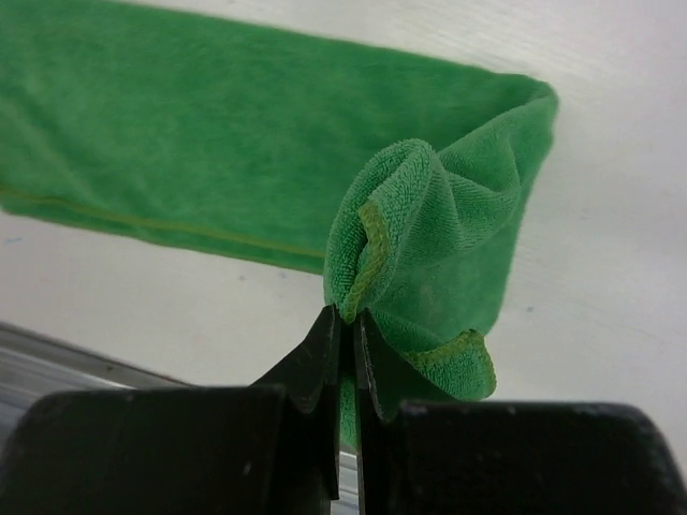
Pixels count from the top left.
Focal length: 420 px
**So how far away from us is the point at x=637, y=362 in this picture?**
~310mm

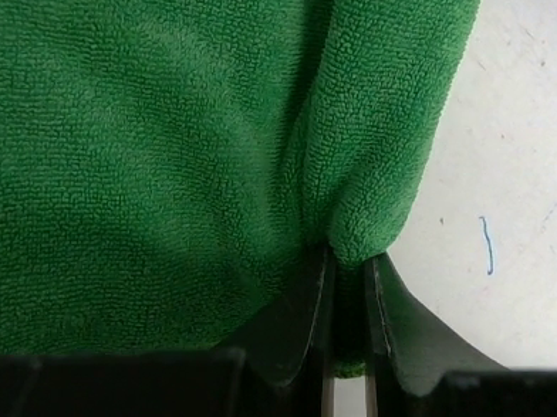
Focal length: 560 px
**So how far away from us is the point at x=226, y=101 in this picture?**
~130mm

